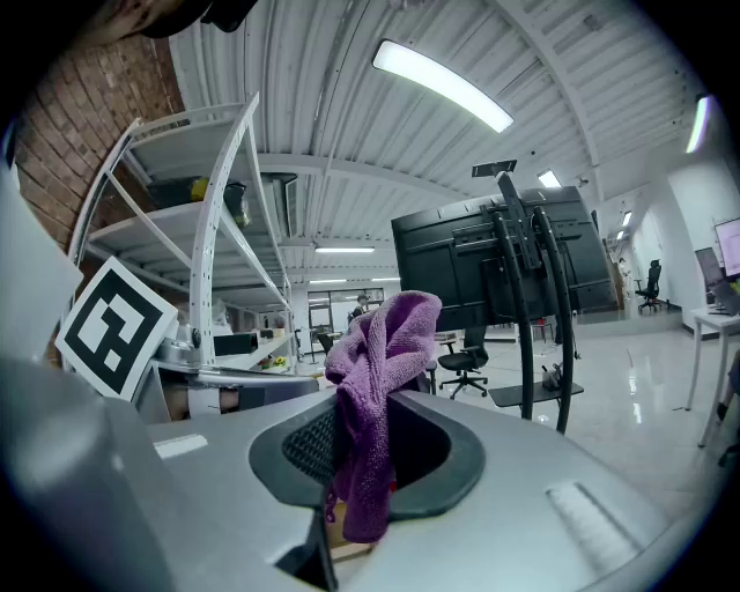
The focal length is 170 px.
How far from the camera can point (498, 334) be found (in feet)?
11.86

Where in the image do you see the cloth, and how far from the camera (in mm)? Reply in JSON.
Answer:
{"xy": [376, 392], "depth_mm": 87}

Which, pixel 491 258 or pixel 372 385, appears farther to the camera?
pixel 491 258

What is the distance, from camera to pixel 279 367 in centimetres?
172.8

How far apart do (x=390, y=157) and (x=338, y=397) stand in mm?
2358

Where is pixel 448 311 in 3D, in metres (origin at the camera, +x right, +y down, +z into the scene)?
(0.372, 0.071, 0.799)

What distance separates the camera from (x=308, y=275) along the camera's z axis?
3966mm

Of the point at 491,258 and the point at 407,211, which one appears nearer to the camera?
the point at 491,258

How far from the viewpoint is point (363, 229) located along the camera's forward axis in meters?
3.36

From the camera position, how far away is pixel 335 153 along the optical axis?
5.169ft

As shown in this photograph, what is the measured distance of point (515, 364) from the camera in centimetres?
229.2

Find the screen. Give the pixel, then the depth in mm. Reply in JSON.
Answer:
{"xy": [498, 261], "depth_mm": 712}

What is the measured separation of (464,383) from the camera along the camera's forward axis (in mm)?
1929

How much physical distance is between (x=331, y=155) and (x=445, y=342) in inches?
101.05

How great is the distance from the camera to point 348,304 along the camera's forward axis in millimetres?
4318

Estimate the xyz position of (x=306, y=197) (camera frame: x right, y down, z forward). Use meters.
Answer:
(-0.902, -1.419, 2.211)

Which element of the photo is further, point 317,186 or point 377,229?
point 377,229

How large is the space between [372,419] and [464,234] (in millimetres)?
874

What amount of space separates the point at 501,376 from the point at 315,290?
13.546 feet
